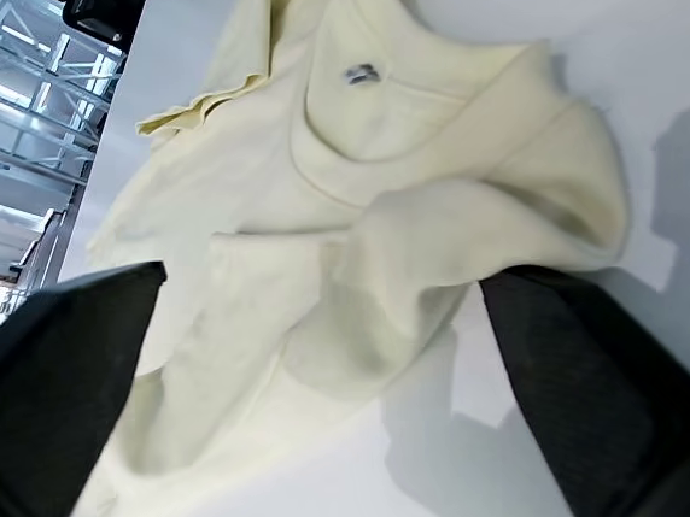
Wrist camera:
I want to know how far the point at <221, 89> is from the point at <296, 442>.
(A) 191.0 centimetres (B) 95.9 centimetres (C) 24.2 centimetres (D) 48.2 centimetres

(C) 24.2 centimetres

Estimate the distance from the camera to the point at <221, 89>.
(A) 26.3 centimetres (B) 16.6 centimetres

(A) 26.3 centimetres

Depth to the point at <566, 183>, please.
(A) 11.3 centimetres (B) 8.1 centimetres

(B) 8.1 centimetres

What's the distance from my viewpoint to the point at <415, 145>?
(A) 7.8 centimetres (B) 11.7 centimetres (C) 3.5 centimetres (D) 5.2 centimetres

(B) 11.7 centimetres

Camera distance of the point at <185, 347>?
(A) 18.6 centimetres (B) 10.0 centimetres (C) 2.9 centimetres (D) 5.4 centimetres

(A) 18.6 centimetres

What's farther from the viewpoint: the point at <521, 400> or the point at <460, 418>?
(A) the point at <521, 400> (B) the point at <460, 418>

(B) the point at <460, 418>

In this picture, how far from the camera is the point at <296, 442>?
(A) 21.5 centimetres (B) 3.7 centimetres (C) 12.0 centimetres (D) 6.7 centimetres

(C) 12.0 centimetres

